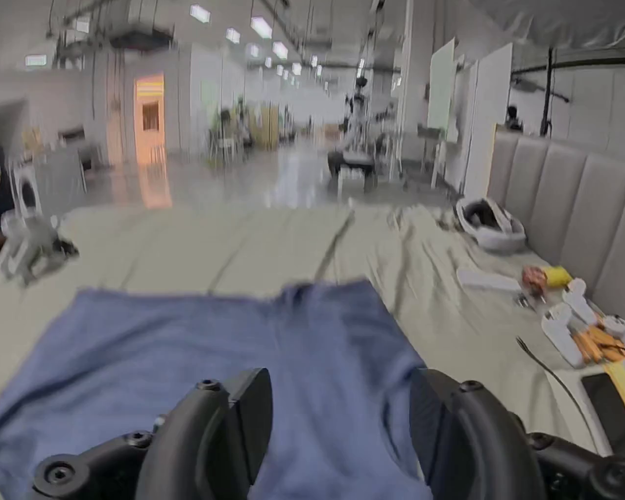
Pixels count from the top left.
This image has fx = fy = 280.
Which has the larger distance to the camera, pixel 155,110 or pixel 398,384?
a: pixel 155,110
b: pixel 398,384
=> a: pixel 155,110
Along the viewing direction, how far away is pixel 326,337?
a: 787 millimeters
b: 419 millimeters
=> b: 419 millimeters
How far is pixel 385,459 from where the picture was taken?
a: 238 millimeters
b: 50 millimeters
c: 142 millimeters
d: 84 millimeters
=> a: 238 millimeters
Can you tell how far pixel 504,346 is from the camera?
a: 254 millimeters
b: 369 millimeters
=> b: 369 millimeters
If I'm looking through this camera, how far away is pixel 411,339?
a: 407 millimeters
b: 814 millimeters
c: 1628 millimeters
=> a: 407 millimeters
